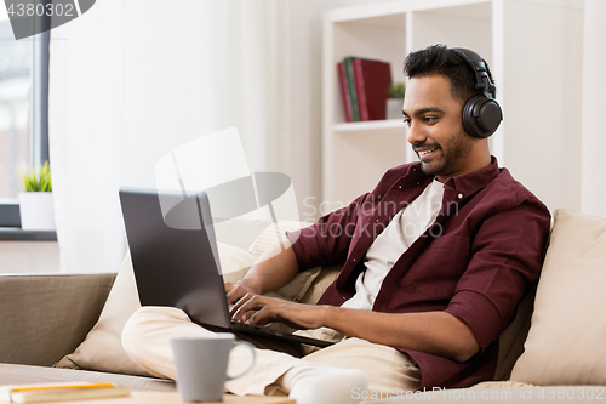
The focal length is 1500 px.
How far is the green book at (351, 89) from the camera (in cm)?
407.1
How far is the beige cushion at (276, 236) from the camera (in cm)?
311.7
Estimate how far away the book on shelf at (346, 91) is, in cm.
408.9
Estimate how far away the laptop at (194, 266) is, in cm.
269.1
